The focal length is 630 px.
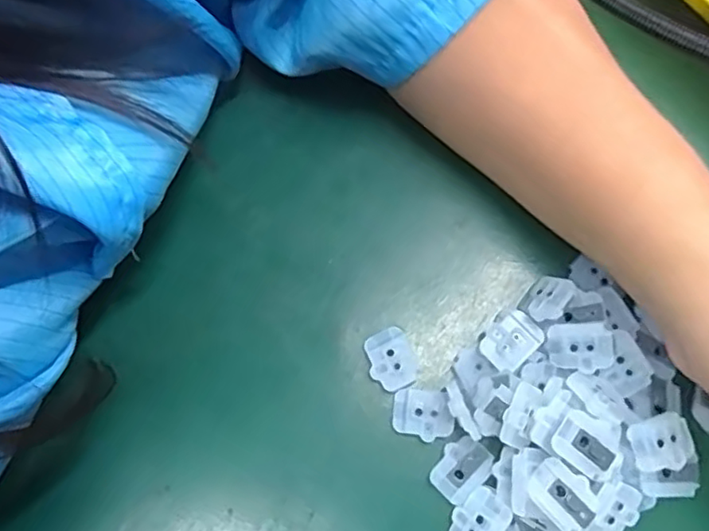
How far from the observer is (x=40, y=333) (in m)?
0.196

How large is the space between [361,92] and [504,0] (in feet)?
0.240

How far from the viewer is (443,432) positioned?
218 mm

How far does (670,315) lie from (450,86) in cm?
10.3

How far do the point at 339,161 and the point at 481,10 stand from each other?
0.080 m

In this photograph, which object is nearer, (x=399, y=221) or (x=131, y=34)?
(x=131, y=34)

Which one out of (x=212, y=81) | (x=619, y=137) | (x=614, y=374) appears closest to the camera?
(x=619, y=137)

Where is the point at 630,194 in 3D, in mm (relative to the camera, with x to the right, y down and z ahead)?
(86, -22, 191)

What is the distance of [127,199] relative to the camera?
0.187 meters

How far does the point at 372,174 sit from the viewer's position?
248mm

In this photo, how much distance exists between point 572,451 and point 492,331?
4.9 cm

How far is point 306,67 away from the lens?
24.0cm

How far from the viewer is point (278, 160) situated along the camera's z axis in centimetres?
25.1

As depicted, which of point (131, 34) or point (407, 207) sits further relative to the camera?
point (407, 207)

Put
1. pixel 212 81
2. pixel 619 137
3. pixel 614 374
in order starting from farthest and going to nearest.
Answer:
pixel 212 81, pixel 614 374, pixel 619 137

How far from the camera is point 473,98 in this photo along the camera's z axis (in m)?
0.207

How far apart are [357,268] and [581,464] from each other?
0.338 ft

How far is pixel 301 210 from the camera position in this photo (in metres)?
0.245

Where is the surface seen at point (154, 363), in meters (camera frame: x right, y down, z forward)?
(-0.073, 0.036, 0.232)

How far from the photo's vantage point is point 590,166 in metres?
0.195

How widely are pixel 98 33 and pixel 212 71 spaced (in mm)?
45

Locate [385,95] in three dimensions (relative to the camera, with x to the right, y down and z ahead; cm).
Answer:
(1.3, -6.8, 25.0)
